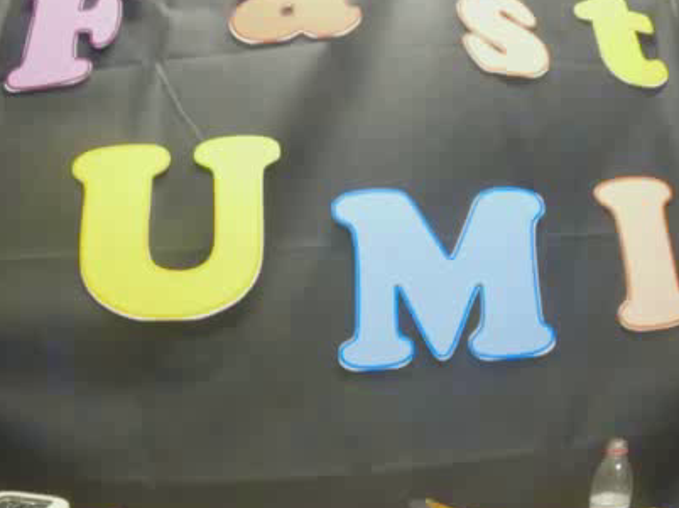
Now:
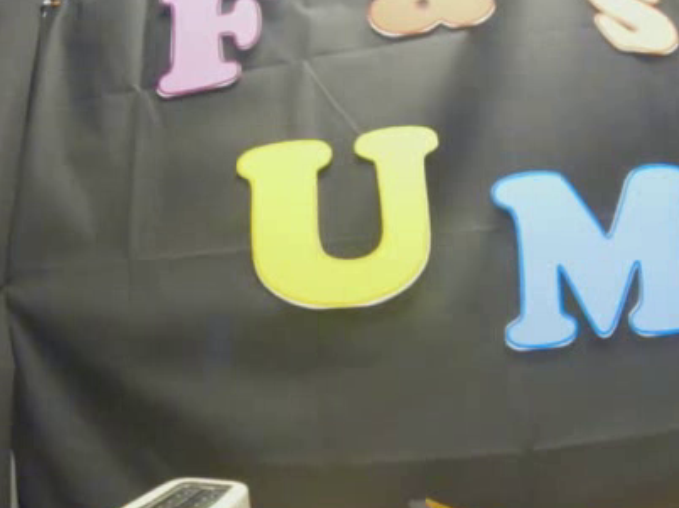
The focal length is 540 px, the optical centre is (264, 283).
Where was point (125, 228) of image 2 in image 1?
out of view
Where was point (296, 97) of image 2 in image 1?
[143, 99]
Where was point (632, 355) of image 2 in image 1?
[470, 378]
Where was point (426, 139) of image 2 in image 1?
[268, 150]
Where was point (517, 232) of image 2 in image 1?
[356, 249]
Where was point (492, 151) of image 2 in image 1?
[337, 165]
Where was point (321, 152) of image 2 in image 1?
[159, 158]
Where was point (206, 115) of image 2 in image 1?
[51, 113]
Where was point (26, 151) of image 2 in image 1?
out of view
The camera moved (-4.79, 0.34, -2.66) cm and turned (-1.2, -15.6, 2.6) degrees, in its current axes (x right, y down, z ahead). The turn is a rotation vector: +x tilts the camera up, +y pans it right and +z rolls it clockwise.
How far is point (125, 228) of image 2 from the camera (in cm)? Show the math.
In image 1: out of view, so can't triangulate
Depth by eye ≈ 104.1 cm
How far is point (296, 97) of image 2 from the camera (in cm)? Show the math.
In image 1: (143, 99)
Lens distortion: too large to triangulate
Depth by eye ≈ 99.4 cm
